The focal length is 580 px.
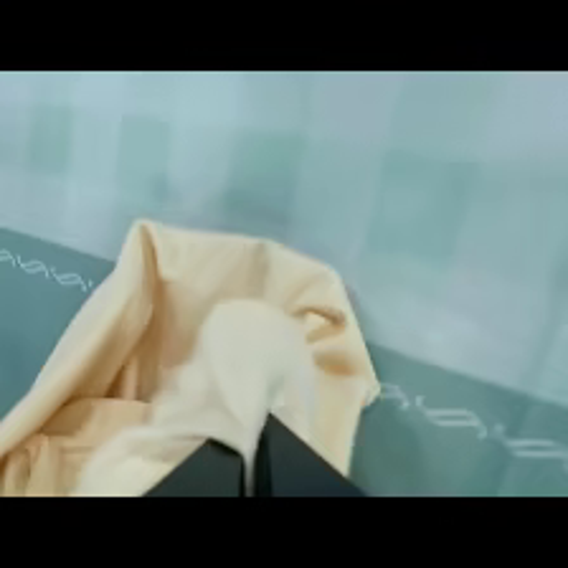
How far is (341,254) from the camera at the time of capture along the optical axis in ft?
0.879

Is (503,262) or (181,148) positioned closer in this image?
(503,262)

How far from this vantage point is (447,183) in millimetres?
235

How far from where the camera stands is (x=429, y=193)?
0.240 meters

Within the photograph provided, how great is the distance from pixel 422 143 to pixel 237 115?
0.322 ft

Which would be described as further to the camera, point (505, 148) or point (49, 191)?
point (49, 191)

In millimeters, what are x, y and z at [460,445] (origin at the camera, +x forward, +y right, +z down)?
(246, 90, 55)

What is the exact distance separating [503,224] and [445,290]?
0.113 feet

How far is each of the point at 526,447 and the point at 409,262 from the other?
0.088 m

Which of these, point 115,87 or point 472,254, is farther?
point 115,87

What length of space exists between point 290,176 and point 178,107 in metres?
0.082

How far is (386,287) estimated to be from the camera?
25.7 centimetres

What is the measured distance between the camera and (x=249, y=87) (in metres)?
0.284

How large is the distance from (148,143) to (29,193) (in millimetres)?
112

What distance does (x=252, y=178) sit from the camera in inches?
11.41

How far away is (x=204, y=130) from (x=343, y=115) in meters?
0.082

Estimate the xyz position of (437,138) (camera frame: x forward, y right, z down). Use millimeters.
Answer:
(234, 77, -71)

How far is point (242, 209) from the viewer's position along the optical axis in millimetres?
296

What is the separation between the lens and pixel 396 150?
0.803 feet

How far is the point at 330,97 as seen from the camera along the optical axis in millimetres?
259

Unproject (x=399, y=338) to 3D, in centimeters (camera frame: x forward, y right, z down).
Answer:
(25.7, 6.8, 1.0)
